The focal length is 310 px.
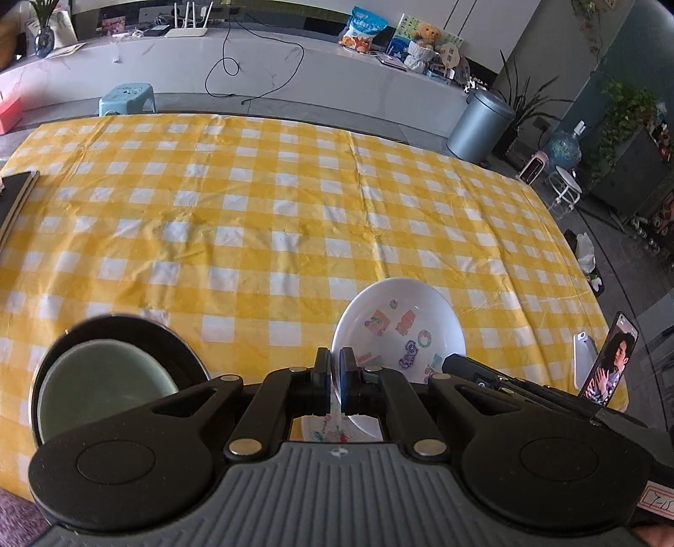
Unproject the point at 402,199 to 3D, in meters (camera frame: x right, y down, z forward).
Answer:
(0.098, -0.125, 0.463)

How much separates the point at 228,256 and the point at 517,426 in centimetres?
31.0

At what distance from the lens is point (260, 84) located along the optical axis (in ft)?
4.13

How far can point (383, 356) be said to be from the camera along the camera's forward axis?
17.8cm

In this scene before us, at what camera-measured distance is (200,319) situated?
27.2cm

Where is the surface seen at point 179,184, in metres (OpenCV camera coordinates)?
(-0.204, -0.124, 0.355)

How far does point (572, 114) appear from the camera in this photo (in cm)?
167.9

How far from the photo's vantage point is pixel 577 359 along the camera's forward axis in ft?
1.25

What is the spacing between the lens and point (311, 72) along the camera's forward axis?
1250 mm

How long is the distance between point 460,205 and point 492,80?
1.72 meters

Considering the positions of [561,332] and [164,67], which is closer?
[561,332]

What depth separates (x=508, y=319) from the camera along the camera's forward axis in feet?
1.28

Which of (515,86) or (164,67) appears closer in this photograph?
(164,67)

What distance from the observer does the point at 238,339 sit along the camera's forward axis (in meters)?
0.27

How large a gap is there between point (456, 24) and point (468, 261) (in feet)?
5.53

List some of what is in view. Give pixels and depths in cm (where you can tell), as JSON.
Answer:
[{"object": "black bowl", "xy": [138, 328], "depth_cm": 16.1}, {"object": "yellow checked tablecloth", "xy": [253, 219], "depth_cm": 35.6}, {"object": "blue stool", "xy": [126, 98], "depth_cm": 85.3}, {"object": "pale green bowl", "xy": [101, 383], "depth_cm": 15.1}, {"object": "phone", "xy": [607, 365]}, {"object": "grey bin", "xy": [480, 126], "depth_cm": 136.6}]

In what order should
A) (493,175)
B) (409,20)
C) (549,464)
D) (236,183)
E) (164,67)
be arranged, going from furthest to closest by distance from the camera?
(409,20) → (164,67) → (493,175) → (236,183) → (549,464)

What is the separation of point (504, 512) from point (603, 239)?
2791mm
